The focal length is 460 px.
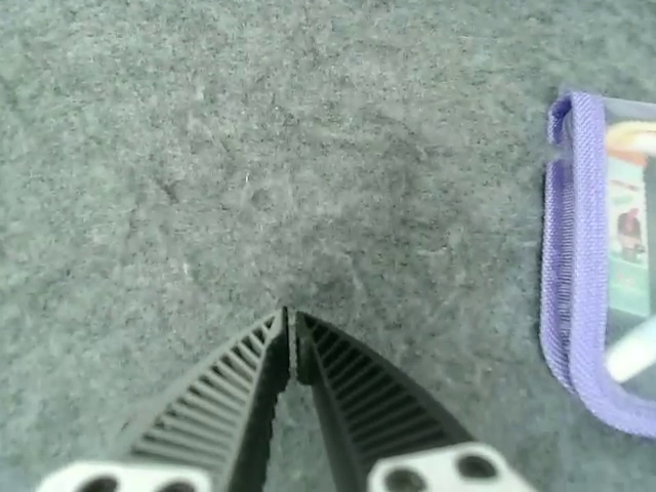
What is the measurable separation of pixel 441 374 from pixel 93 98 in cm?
16.1

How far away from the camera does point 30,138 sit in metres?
0.17

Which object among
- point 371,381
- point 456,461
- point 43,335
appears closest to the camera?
point 456,461

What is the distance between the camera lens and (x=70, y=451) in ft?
0.48

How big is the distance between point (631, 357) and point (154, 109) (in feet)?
0.64

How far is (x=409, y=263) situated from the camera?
0.566ft

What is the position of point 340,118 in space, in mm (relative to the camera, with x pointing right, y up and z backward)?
(8, 49, -183)

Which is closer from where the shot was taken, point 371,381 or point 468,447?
point 468,447

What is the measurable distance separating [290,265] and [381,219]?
0.04 metres

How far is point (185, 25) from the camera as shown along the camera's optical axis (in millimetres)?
183

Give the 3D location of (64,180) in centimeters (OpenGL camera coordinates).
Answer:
(-9.0, 2.2, -16.5)

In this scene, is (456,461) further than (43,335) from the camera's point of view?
No

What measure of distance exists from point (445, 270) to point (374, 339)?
0.04m

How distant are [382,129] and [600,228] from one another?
0.288 feet

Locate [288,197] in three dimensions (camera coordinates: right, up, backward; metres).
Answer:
(-0.012, 0.017, -0.174)

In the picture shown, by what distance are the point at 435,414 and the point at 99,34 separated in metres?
0.18

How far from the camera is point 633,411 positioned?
15.8 centimetres

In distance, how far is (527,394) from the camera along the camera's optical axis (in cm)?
16.4

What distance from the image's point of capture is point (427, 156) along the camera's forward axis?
184 mm

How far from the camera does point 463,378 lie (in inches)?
6.42

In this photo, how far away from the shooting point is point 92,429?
0.15 meters

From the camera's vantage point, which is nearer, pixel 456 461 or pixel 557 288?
pixel 456 461

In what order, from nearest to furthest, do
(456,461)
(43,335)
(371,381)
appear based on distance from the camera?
(456,461) < (371,381) < (43,335)
